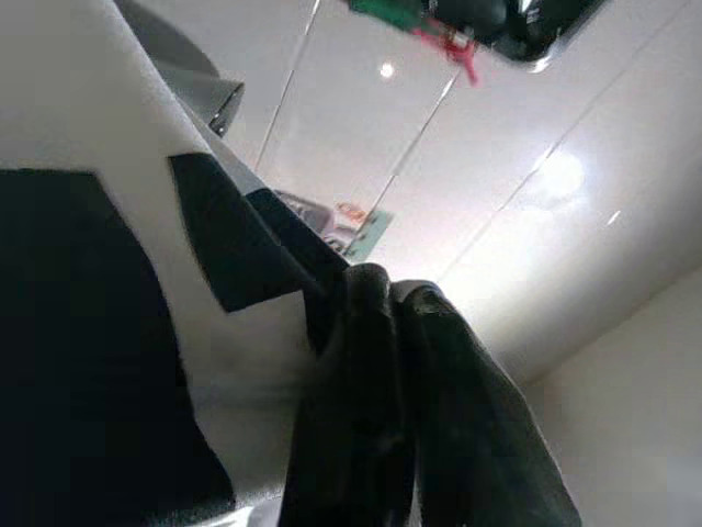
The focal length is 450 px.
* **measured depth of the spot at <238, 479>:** 7.3 cm.
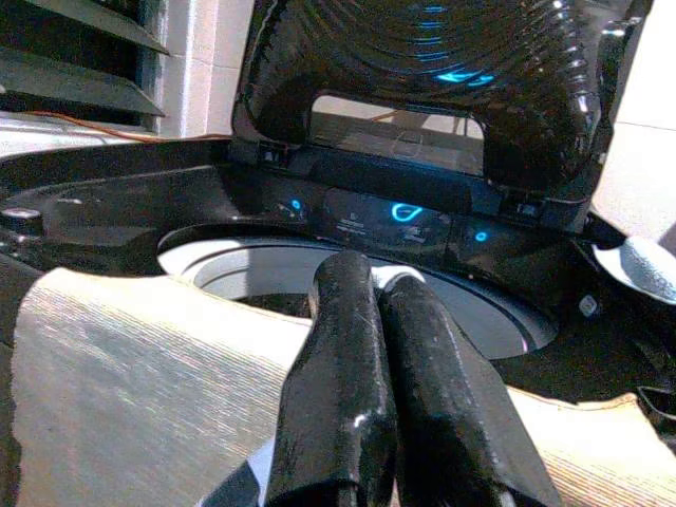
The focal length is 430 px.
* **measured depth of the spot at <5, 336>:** 25.4 cm.
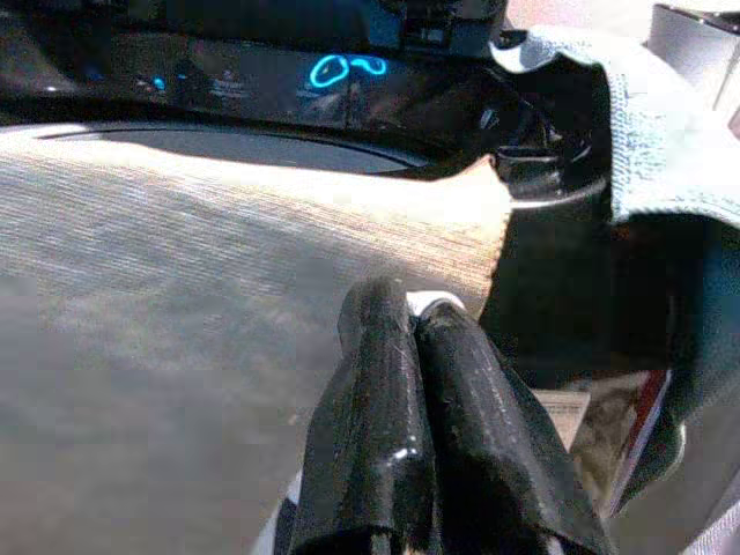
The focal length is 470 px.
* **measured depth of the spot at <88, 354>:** 13.5 cm.
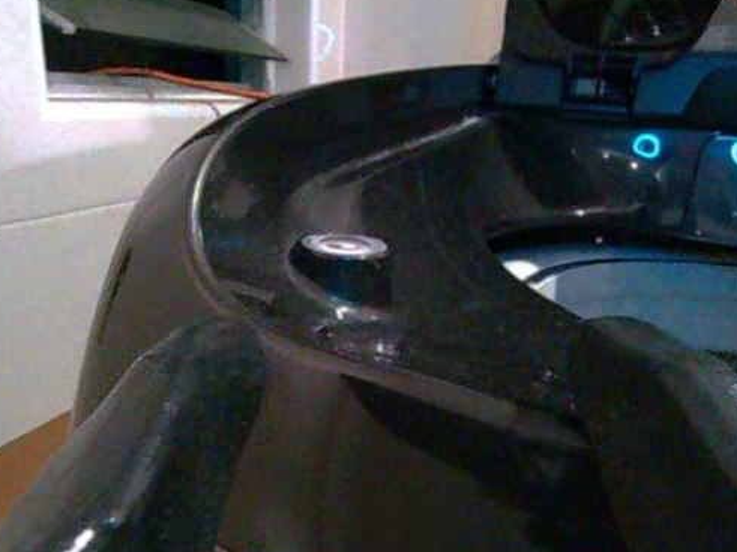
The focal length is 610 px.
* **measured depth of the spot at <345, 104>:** 30.2 cm.
